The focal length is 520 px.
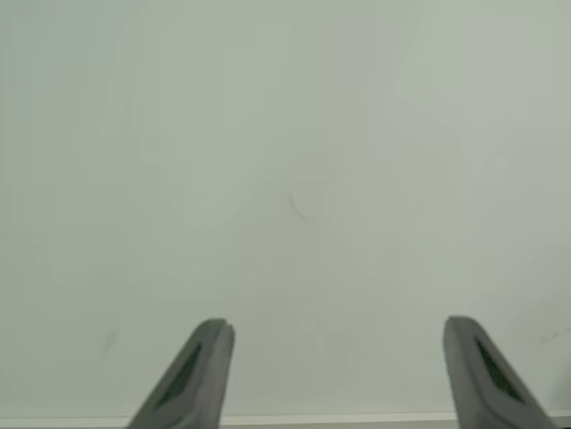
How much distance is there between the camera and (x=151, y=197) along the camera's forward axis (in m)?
0.54

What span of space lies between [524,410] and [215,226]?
49.9cm

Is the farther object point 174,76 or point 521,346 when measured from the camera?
point 521,346

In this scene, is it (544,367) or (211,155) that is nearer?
(211,155)

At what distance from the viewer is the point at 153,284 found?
1.905 feet

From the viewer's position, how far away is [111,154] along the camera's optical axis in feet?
1.73

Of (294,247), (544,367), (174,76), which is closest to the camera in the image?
(174,76)

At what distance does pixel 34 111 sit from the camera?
1.665ft

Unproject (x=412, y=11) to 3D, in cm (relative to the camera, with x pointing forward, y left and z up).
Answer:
(49.6, -11.6, 18.5)

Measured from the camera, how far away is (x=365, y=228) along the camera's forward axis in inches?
22.57

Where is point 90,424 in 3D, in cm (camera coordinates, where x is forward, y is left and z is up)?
(64.0, 24.7, -26.5)

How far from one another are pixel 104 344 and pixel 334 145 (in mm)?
348

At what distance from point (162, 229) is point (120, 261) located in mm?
59

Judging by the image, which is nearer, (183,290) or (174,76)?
(174,76)

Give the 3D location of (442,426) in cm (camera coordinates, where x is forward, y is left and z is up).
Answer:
(68.1, -22.1, -29.6)

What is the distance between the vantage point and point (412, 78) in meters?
0.52

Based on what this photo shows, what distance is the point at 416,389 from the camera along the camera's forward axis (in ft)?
2.19

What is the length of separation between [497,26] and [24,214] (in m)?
0.50

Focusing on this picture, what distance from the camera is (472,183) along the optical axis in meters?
0.56

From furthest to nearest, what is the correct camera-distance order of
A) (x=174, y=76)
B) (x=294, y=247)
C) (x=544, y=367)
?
(x=544, y=367), (x=294, y=247), (x=174, y=76)

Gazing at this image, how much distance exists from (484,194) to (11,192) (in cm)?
48.9

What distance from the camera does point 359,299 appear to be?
607 millimetres

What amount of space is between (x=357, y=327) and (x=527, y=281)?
218mm
